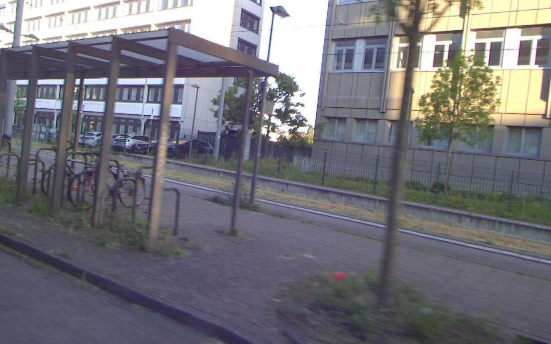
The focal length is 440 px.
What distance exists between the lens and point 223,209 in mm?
9659

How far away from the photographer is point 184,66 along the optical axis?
7.21 meters

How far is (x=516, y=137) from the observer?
1003 inches

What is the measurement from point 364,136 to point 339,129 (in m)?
1.90

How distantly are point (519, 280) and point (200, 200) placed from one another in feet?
21.8

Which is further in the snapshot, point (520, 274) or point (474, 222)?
point (474, 222)

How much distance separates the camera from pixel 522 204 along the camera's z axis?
19.2m

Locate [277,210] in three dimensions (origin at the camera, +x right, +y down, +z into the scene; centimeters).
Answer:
(3, 79, 961)

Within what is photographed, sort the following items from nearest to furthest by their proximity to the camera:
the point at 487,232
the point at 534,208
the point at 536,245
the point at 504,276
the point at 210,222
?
the point at 504,276 < the point at 210,222 < the point at 536,245 < the point at 487,232 < the point at 534,208

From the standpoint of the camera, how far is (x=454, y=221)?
15.9 meters

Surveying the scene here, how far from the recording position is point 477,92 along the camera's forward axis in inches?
747

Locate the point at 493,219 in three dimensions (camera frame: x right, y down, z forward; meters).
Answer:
(7.22, 1.52, 15.53)

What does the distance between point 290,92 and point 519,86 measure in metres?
13.0

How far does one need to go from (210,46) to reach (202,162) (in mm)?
20554

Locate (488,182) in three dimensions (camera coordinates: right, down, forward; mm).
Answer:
(11694, 508, 25605)

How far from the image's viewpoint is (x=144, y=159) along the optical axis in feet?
82.1

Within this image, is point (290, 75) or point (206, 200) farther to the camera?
point (290, 75)

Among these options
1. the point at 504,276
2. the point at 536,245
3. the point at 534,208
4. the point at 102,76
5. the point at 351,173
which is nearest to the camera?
the point at 504,276

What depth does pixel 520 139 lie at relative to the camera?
2539 centimetres

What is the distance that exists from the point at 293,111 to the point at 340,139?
3.90 m

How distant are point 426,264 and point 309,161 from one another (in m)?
22.0

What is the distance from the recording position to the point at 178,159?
93.6 ft
